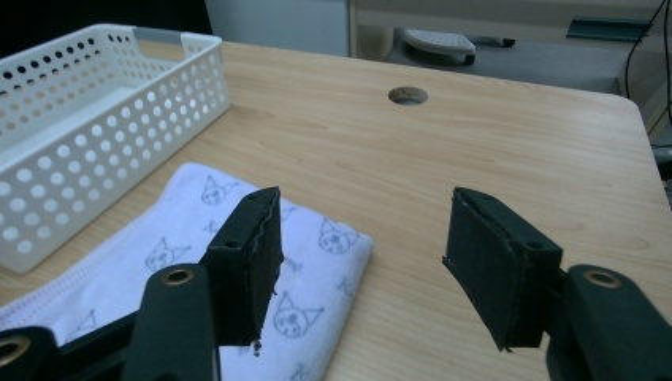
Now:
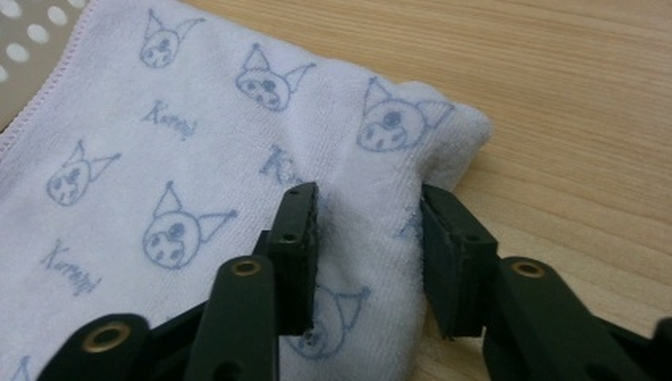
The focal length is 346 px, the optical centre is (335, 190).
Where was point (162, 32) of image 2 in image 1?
[215, 187]
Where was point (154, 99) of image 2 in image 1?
[209, 219]
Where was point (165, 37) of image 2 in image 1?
[216, 189]
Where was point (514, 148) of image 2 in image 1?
[385, 254]
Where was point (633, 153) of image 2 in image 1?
[433, 257]
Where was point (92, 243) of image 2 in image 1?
hidden
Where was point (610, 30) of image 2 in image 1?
[431, 202]
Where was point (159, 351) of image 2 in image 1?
on the gripper
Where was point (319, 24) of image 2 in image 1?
[292, 184]
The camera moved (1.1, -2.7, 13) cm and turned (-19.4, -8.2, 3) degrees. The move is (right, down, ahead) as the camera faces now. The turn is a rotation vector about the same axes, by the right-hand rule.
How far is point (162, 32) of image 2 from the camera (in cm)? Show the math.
Same point in image 1: (215, 187)
Lens distortion: small
With the camera's turn undone = (215, 187) rotated by (19.4, 8.2, -3) degrees = (260, 73)
Disparity in x = 260 - 162 = 98 px
Pixels from centre = 260 - 335 = -75 px
Depth = (focal length * move right - pixels from centre * move ahead) / disparity = (346 * 1.1 - (-75) * 13) / 98 = (380.6 - (-975)) / 98 = 1355.6 / 98 = 13.8 cm
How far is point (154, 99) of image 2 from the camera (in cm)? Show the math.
Same point in image 1: (209, 219)
Lens distortion: small
With the camera's turn undone = (209, 219) rotated by (19.4, 8.2, -3) degrees = (259, 106)
Disparity in x = 259 - 154 = 105 px
Pixels from centre = 259 - 335 = -76 px
Depth = (focal length * move right - pixels from centre * move ahead) / disparity = (346 * 1.1 - (-76) * 13) / 105 = (380.6 - (-988)) / 105 = 1368.6 / 105 = 13.0 cm
